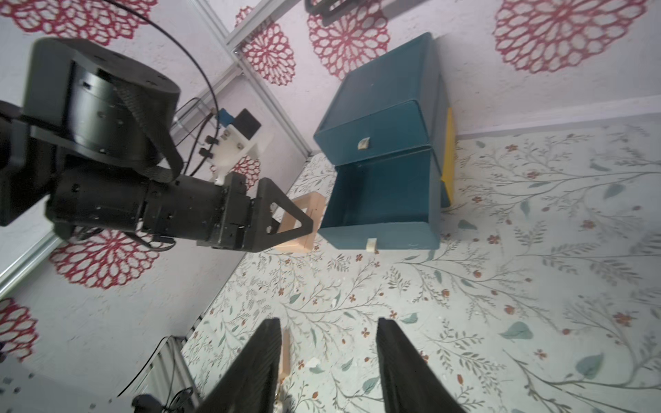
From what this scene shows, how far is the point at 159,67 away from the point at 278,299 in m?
0.644

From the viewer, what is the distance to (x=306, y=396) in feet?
1.236

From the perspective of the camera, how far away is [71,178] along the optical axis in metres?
0.160

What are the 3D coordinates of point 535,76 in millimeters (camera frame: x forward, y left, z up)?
(418, -378, 213)

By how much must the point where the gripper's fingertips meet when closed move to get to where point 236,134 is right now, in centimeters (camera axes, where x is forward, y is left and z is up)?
(15.2, 9.8, 11.8)

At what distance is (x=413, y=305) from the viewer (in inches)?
14.59

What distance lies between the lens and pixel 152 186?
190 millimetres

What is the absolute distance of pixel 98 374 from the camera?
0.586 m

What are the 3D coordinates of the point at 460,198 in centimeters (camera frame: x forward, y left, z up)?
(43.9, -25.3, 0.6)

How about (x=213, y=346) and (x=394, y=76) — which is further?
(x=213, y=346)

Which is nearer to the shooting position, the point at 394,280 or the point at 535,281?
the point at 535,281

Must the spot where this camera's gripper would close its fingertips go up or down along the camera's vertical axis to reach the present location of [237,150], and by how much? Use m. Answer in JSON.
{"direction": "up", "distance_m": 0.103}

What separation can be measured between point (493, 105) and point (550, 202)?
0.766ft

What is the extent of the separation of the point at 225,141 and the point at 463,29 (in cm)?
46.2

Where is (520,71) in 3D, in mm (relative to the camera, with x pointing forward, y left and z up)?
(424, -355, 224)

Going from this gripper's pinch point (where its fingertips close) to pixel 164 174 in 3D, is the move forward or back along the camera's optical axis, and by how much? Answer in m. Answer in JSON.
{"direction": "forward", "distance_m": 0.090}

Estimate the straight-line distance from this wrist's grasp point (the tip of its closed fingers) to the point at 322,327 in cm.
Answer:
38.0

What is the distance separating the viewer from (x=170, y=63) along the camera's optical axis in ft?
2.063

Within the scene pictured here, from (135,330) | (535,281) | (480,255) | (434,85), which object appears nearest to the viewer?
(535,281)

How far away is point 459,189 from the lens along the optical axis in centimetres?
45.1

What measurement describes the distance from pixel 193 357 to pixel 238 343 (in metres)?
0.158

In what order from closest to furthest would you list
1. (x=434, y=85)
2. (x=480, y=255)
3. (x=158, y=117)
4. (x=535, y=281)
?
(x=158, y=117), (x=535, y=281), (x=480, y=255), (x=434, y=85)

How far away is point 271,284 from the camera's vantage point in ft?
1.914

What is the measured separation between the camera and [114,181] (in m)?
0.175

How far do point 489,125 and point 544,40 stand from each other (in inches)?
6.42

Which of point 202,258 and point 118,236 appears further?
point 202,258

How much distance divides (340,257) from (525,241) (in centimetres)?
32.1
